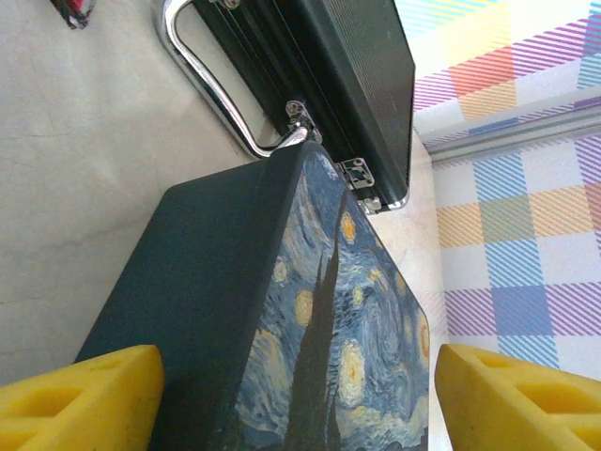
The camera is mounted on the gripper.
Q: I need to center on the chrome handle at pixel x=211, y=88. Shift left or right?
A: Going by the photo, left.
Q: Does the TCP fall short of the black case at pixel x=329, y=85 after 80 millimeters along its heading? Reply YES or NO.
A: YES
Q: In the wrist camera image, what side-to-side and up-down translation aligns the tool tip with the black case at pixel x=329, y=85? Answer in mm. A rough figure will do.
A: Move the gripper 19 millimeters to the right and 53 millimeters up.
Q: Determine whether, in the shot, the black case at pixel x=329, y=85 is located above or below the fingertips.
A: In the shot, the black case at pixel x=329, y=85 is above the fingertips.
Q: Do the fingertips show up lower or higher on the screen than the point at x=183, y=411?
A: The fingertips are higher in the picture.
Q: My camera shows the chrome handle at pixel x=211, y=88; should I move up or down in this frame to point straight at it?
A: Up in the wrist-cam view.
